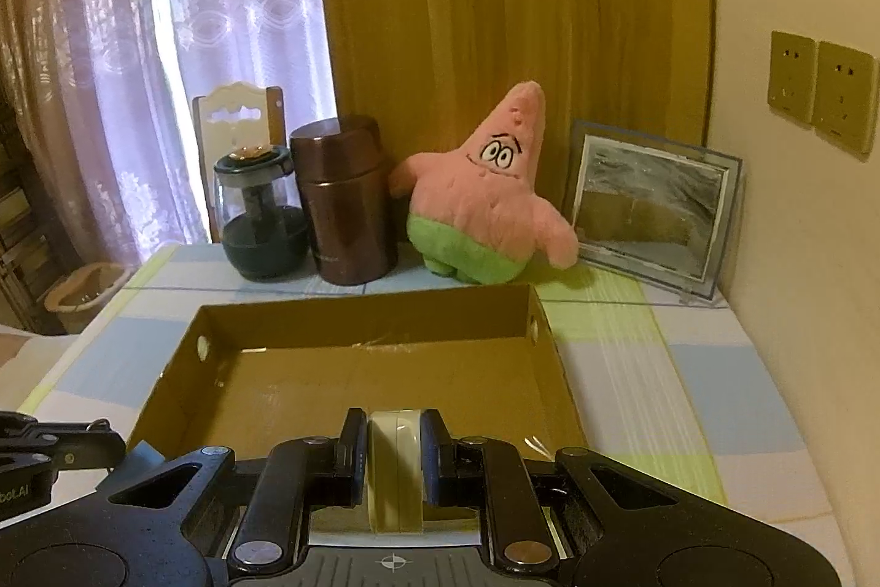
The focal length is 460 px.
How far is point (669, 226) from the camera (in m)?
0.466
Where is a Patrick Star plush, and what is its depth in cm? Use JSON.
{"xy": [486, 203], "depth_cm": 46.9}
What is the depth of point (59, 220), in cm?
176.7
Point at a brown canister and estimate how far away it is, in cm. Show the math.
Location: (346, 197)
Endpoints: (331, 118), (367, 283)
Apparent span = √((367 - 331)² + (283 - 118)²) = 169 px
Actual span ≈ 20.6 cm
Distance = focal length × actual span / apparent span = 460 × 20.6 / 169 = 56.1 cm
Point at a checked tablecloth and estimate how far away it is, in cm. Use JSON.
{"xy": [701, 375], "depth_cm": 37.6}
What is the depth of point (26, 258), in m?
1.648
